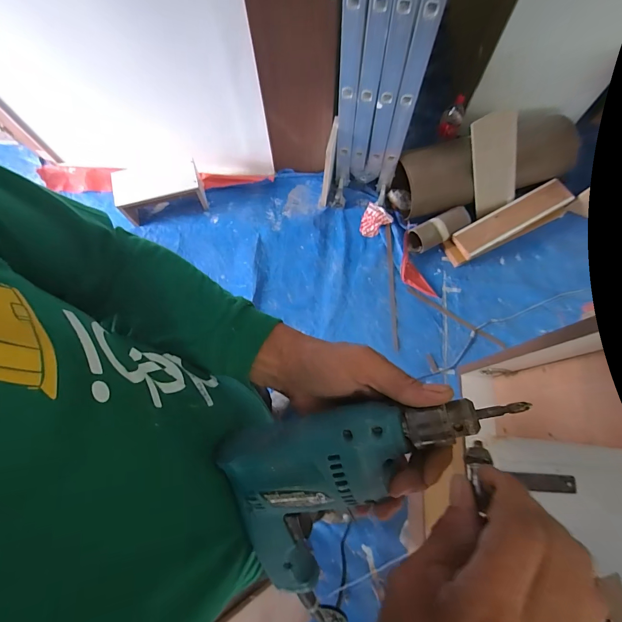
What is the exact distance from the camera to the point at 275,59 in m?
1.260

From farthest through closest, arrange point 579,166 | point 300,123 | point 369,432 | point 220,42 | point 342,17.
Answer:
1. point 579,166
2. point 300,123
3. point 220,42
4. point 342,17
5. point 369,432

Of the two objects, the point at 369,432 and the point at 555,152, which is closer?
the point at 369,432

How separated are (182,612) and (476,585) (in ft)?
0.599

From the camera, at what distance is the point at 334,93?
51.40 inches

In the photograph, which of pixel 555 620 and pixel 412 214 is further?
pixel 412 214

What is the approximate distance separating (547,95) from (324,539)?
79.91 inches

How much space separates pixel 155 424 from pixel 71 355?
0.075 metres

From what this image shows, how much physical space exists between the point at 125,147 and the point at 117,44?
0.510 metres

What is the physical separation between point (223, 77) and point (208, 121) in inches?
10.31

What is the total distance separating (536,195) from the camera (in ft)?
5.116

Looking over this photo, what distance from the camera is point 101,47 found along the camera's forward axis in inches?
53.98

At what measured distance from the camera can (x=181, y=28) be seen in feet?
4.173

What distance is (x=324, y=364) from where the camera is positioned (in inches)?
11.21

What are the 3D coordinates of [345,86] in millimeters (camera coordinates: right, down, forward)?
(122, -799, 1231)

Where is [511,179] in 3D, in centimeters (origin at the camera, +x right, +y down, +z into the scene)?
(86.5, -56.7, 149.7)

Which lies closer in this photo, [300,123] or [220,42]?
[220,42]

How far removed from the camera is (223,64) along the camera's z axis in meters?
1.381

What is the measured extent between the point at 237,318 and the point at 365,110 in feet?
4.135

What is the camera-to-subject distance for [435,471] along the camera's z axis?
24.1cm

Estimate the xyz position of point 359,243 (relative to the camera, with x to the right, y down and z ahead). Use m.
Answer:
(0.232, -0.325, 1.658)

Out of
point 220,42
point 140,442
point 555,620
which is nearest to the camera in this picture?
point 555,620

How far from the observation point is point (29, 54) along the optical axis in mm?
1352
